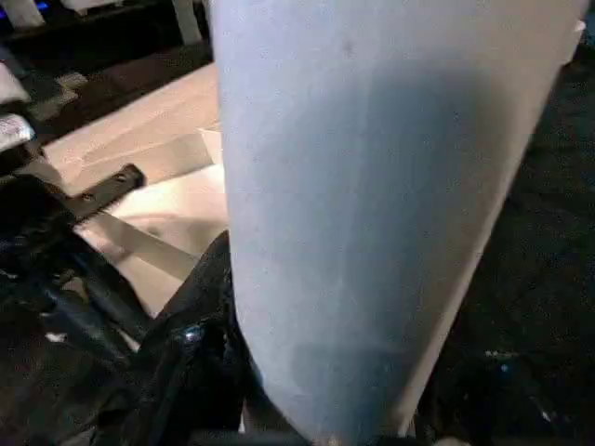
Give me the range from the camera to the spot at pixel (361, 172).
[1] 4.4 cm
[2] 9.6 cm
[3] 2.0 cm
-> [1]
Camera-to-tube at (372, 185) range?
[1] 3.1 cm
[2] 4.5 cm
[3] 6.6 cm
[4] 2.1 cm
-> [2]
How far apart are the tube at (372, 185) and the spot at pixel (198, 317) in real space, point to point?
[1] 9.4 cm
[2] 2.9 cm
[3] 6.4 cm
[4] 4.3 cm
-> [4]
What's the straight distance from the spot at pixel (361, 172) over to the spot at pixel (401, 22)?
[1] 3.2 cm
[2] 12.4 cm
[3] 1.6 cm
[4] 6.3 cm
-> [3]
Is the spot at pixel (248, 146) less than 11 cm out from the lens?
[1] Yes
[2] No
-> [1]
